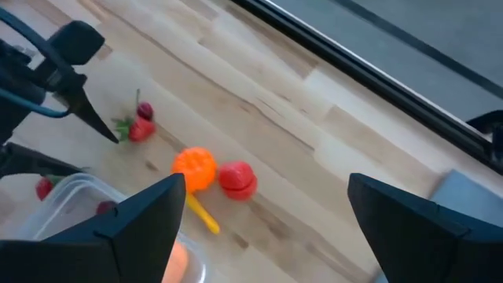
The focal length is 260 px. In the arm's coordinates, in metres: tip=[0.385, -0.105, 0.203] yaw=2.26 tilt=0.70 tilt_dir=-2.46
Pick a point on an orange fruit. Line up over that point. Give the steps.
Orange fruit: pixel (194, 163)
Where the gripper would land: (257, 215)
Gap right in the image ~ -0.073 m
Gap up in the image ~ 0.053 m
Image right, in the arm's axes = (cos(yaw), sin(yaw)) = (cos(2.26), sin(2.26)) = (-0.636, 0.772)
Image up, in the arm's axes = (-sin(yaw), cos(yaw)) = (-0.772, -0.636)
Move = gap right * image right + gap up * image up = -0.073 * (-0.636, 0.772) + 0.053 * (-0.772, -0.636) = (0.006, -0.090) m
New position = tip + move = (0.385, -0.105) + (0.006, -0.090) = (0.391, -0.195) m
Distance to move = sqrt(0.006**2 + (-0.090)**2) = 0.090 m
Lined up before the move (within 0.02 m)? 0.090 >= 0.02, so no
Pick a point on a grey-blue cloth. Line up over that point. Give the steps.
Grey-blue cloth: pixel (460, 195)
Where the gripper would land: (257, 215)
Gap right in the image ~ 0.252 m
Gap up in the image ~ 0.024 m
Image right, in the arm's axes = (cos(yaw), sin(yaw)) = (cos(2.26), sin(2.26)) = (-0.636, 0.772)
Image up, in the arm's axes = (-sin(yaw), cos(yaw)) = (-0.772, -0.636)
Move = gap right * image right + gap up * image up = 0.252 * (-0.636, 0.772) + 0.024 * (-0.772, -0.636) = (-0.179, 0.179) m
New position = tip + move = (0.385, -0.105) + (-0.179, 0.179) = (0.206, 0.074) m
Distance to move = sqrt((-0.179)**2 + 0.179**2) = 0.253 m
Lined up before the move (within 0.02 m)? 0.253 >= 0.02, so no
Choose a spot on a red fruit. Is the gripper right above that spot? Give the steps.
Red fruit: pixel (44, 185)
Where the gripper would land: (257, 215)
Gap right in the image ~ -0.242 m
Gap up in the image ~ 0.027 m
Image right, in the arm's axes = (cos(yaw), sin(yaw)) = (cos(2.26), sin(2.26)) = (-0.636, 0.772)
Image up, in the arm's axes = (-sin(yaw), cos(yaw)) = (-0.772, -0.636)
Move = gap right * image right + gap up * image up = -0.242 * (-0.636, 0.772) + 0.027 * (-0.772, -0.636) = (0.133, -0.204) m
New position = tip + move = (0.385, -0.105) + (0.133, -0.204) = (0.518, -0.309) m
Distance to move = sqrt(0.133**2 + (-0.204)**2) = 0.244 m
Lined up (within 0.02 m)? 0.244 >= 0.02, so no
